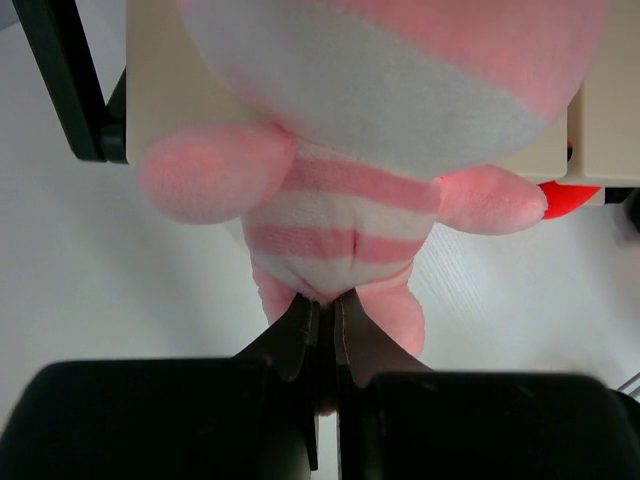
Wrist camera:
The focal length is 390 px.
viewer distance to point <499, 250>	46.1 centimetres.
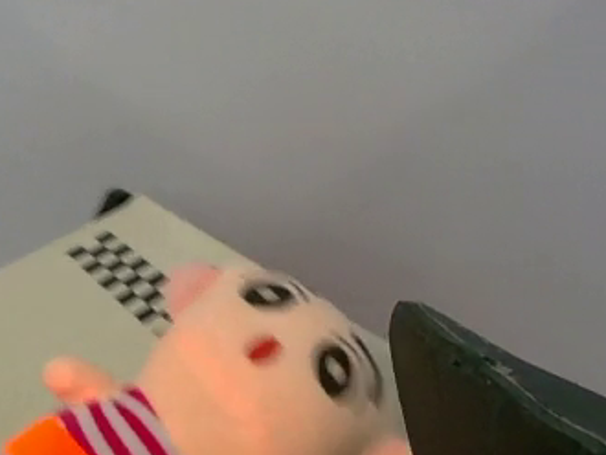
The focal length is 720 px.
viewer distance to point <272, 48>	53.7 centimetres.
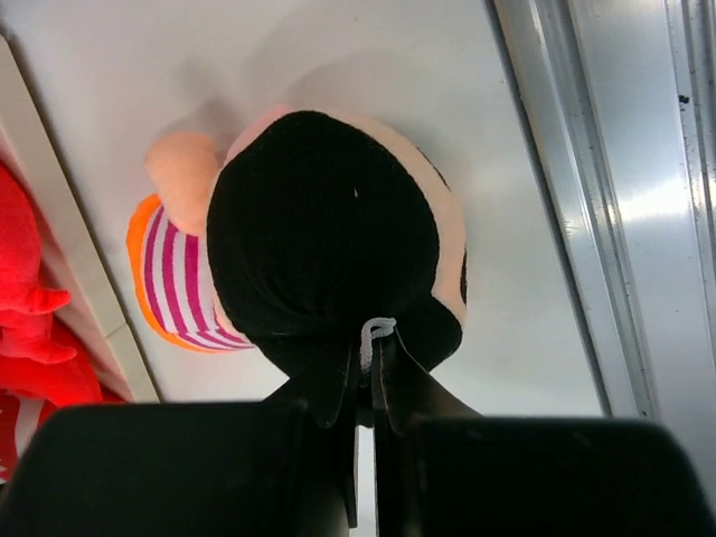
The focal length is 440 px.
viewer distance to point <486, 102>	14.5 centimetres.
